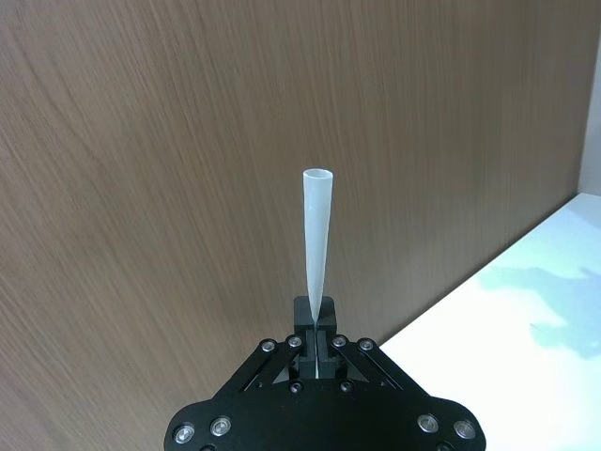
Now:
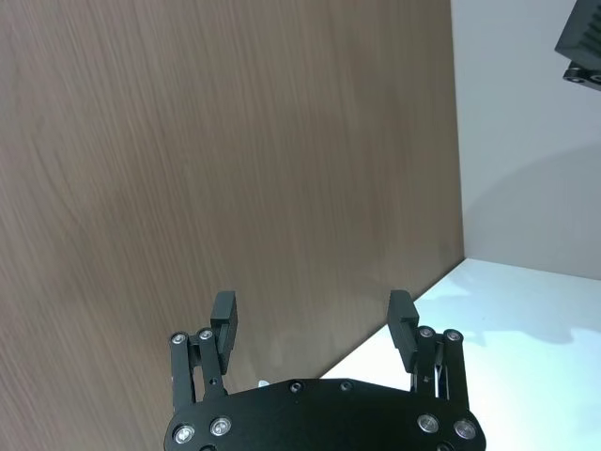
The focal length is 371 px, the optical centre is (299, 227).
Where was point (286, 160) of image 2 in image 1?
[372, 63]
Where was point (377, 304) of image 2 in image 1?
[467, 249]
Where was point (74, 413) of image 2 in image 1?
[120, 382]
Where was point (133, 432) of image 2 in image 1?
[188, 397]
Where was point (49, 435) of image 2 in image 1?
[94, 404]
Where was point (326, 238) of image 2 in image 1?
[416, 171]
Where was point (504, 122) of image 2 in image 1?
out of view
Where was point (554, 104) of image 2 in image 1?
out of view
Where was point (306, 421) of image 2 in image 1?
on the gripper
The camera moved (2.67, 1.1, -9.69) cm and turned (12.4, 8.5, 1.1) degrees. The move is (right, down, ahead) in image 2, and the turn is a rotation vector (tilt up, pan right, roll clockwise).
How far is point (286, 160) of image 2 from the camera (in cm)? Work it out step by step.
Same point in image 1: (372, 63)
Lens distortion: small
With the camera's turn undone = (372, 63) rotated by (-12.4, -8.5, -1.1) degrees = (311, 153)
Shift in x = 311 − 286 = 25 px
Pixels from centre = 311 − 299 = 12 px
Depth = (focal length × move right − pixels from centre × move ahead) / shift = (371 × 2.67 − 12 × (-9.69)) / 25 = (990.57 − (-116.28)) / 25 = 1106.85 / 25 = 44.3 cm
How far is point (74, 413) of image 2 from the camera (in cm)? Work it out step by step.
Same point in image 1: (120, 382)
Lens distortion: small
With the camera's turn undone = (120, 382) rotated by (-12.4, -8.5, -1.1) degrees = (19, 515)
Shift in y = 515 − 413 = 102 px
Pixels from centre = 515 − 227 = 288 px
Depth = (focal length × move down − pixels from centre × move ahead) / shift = (371 × 1.1 − 288 × (-9.69)) / 102 = (408.1 − (-2790.72)) / 102 = 3198.82 / 102 = 31.4 cm
